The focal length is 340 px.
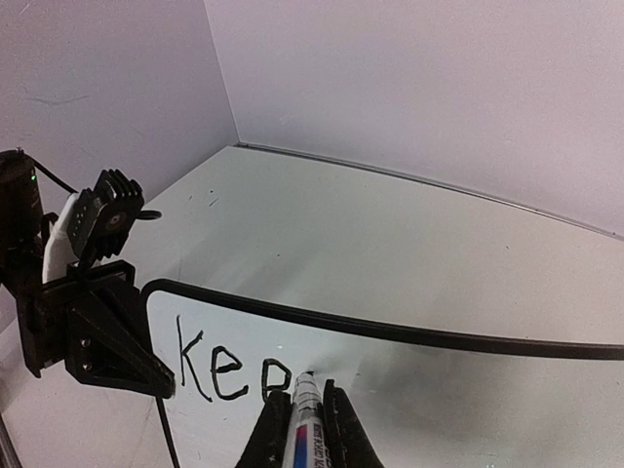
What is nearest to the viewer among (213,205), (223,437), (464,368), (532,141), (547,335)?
(464,368)

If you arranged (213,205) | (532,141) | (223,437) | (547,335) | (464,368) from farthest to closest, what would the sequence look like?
(213,205), (532,141), (547,335), (223,437), (464,368)

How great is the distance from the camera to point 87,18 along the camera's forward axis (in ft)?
1.380

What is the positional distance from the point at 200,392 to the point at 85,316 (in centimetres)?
8.1

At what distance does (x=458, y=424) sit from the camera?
0.385 ft

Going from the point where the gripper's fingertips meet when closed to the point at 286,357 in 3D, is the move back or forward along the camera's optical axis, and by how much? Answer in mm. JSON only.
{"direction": "forward", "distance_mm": 47}

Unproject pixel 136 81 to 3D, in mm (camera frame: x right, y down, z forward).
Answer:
(-329, -301, 553)

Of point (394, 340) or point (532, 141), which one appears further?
point (532, 141)

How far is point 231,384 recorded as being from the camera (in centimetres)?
15.7

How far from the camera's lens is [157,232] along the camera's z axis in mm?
560

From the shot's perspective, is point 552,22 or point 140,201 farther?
point 552,22

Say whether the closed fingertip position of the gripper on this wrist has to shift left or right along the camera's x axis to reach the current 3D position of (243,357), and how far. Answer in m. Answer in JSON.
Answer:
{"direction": "left", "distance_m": 0.031}

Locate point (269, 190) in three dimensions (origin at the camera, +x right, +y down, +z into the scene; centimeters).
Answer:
(-6.3, -8.1, 59.8)

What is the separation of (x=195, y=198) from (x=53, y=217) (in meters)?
0.453

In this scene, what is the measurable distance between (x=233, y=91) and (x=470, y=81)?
525mm

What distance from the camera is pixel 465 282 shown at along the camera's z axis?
1.231 ft

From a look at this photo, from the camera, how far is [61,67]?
422mm

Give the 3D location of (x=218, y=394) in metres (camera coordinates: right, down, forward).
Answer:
(-0.046, 0.085, 0.162)

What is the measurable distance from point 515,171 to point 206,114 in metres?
0.647

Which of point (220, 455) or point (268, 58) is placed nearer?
point (220, 455)

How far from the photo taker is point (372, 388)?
12.8 cm

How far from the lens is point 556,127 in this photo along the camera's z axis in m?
0.382

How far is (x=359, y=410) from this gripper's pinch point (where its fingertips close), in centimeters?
5.2

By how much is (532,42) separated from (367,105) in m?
0.308

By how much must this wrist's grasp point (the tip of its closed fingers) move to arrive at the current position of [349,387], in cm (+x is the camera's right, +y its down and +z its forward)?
(1.7, 1.3, 3.8)

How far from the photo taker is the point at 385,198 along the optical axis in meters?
0.527

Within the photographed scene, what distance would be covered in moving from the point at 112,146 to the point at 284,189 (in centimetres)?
34.5
